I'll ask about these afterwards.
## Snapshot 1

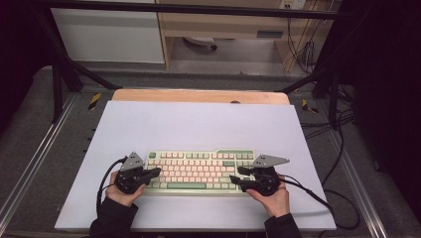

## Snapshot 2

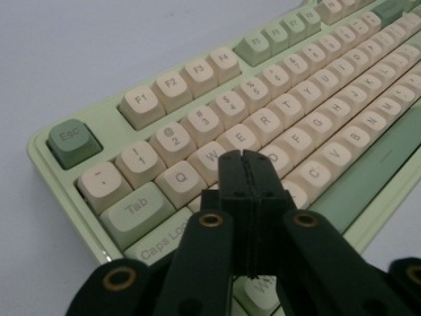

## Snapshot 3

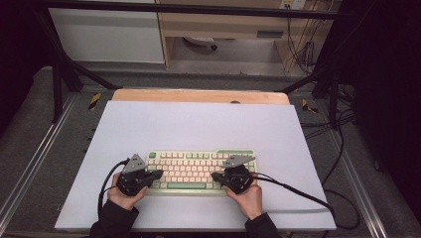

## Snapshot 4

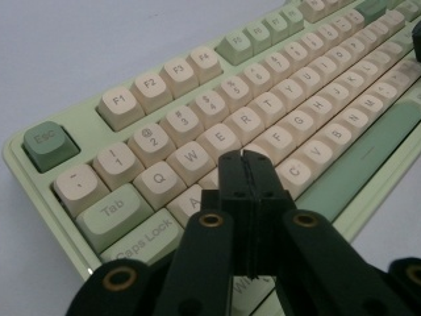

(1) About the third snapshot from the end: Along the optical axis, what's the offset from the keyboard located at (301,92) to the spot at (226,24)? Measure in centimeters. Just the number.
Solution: 8.8
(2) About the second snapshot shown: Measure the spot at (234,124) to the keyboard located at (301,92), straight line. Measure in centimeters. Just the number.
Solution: 4.8
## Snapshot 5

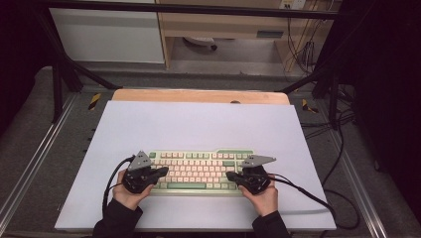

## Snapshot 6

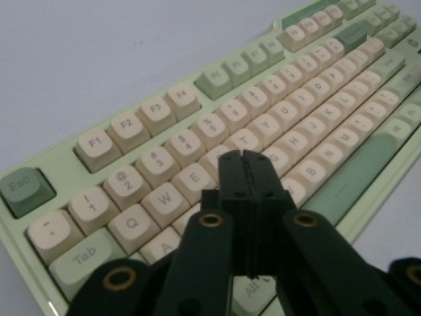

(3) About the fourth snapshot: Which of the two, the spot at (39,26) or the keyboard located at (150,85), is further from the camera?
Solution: spot at (39,26)
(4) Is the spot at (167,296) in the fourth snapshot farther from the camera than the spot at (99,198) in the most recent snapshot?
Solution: No.
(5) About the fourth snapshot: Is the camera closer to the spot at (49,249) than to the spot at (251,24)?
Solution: Yes.
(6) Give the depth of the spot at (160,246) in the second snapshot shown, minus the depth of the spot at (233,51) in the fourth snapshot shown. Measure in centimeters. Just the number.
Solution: -6.4
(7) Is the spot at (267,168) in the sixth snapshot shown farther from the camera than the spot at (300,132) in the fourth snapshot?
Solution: No.
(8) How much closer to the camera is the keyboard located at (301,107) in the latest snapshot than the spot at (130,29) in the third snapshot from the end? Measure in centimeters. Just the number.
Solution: 5.4
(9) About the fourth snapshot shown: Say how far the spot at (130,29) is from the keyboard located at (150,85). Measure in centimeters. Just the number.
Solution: 11.9
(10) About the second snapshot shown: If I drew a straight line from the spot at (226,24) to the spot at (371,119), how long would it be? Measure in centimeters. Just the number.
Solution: 15.5
